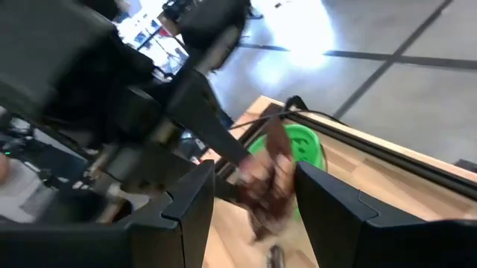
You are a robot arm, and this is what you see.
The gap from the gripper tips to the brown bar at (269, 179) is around 0.005 meters.
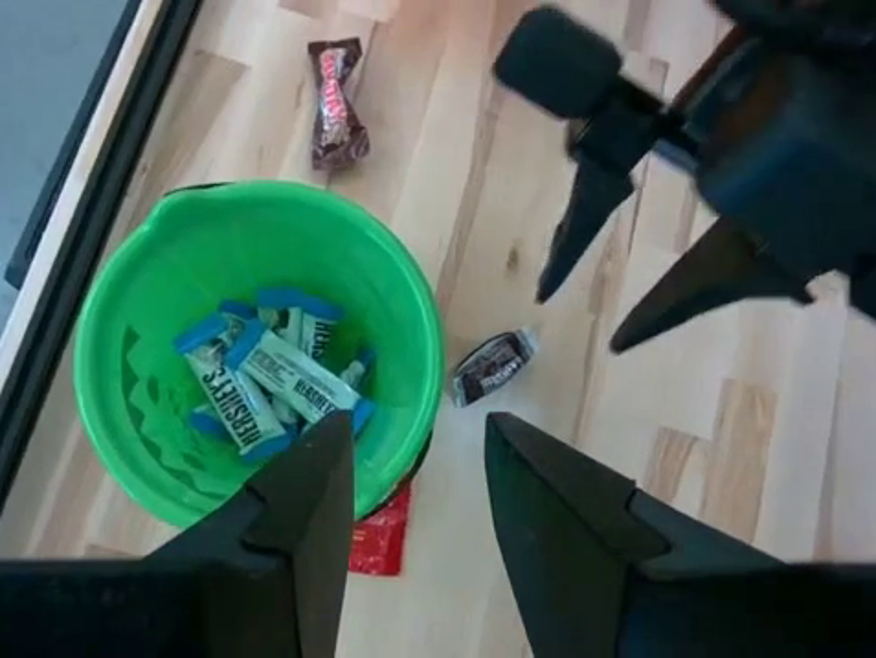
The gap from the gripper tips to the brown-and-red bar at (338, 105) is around 0.347 meters.
